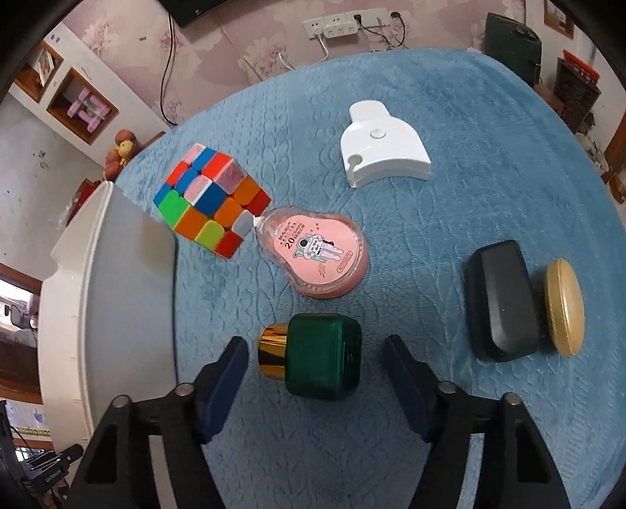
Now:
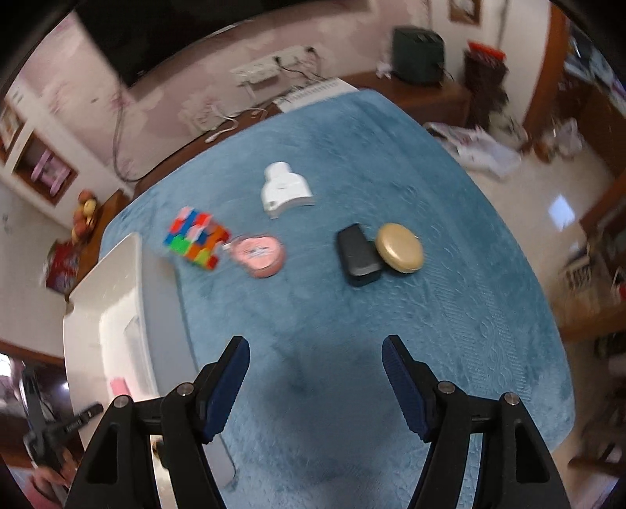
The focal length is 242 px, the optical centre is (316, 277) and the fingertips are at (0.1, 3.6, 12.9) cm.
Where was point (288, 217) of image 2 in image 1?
[381, 192]
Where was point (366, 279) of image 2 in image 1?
[515, 353]
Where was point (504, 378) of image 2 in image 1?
out of view
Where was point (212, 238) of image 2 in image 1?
[231, 202]
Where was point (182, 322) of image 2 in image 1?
[170, 333]
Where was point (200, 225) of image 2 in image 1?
[213, 176]
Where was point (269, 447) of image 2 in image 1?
out of view
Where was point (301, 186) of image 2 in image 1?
[411, 142]
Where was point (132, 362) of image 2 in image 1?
[79, 376]
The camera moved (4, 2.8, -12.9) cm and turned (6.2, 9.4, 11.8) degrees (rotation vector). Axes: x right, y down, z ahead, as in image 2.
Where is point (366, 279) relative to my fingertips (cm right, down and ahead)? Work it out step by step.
In image 1: (515, 353)
Lens distortion: too large to triangulate
Depth ≈ 22.4 cm
Right of the camera = (x − centre x) × depth / focal length = (366 − 316) × 22.4 / 242 = 4.6 cm
Down from the camera = (y − centre y) × depth / focal length = (279 − 277) × 22.4 / 242 = 0.2 cm
From the fingertips = (right, down, depth) − fingertips = (4.6, 0.2, 22.4) − (0.1, 3.6, 12.9) = (4.5, -3.4, 9.5) cm
Between the fingers? no
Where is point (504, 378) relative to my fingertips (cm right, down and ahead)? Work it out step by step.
In image 1: out of view, so can't triangulate
Depth ≈ 17.2 cm
Right of the camera ≈ 19.0 cm
Down from the camera ≈ 10.2 cm
From the fingertips = (right, down, depth) − fingertips = (19.0, 10.2, 17.2) − (0.1, 3.6, 12.9) = (18.9, 6.6, 4.3) cm
Between the fingers? no
